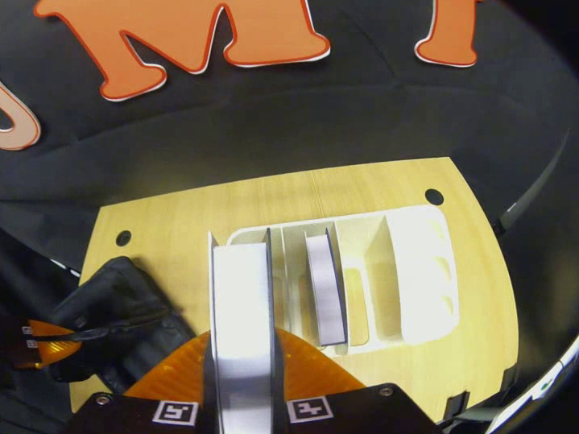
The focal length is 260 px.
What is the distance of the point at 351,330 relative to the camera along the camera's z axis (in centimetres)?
45.8

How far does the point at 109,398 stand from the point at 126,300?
1.581 feet

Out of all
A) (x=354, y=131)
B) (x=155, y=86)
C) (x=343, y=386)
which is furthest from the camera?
(x=354, y=131)

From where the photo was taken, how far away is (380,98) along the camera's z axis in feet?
1.38

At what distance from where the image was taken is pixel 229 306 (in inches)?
4.90

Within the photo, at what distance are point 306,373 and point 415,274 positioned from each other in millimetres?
330

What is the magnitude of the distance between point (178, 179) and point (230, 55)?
411 millimetres

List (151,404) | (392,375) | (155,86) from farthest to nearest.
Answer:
(392,375) > (155,86) > (151,404)

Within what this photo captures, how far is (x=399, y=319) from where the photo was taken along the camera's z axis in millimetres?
339

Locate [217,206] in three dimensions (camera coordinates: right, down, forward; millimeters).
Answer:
(-183, -31, 645)

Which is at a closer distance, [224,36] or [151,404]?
[151,404]

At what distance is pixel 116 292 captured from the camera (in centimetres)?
43.1

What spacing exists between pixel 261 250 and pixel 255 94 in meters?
0.35

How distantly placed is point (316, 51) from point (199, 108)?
228 mm

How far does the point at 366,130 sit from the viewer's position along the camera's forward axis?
1.703 feet

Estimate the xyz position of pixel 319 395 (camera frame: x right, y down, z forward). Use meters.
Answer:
(0.016, 0.074, 0.074)

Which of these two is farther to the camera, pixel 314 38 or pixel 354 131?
pixel 354 131

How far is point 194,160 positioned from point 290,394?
56.7cm

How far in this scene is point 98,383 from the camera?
37.1 centimetres

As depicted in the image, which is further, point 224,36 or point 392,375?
point 392,375

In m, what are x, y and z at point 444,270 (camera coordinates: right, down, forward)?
(0.254, 0.091, 0.350)

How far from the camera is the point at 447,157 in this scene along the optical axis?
66.3 centimetres

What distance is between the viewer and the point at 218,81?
34.2 cm
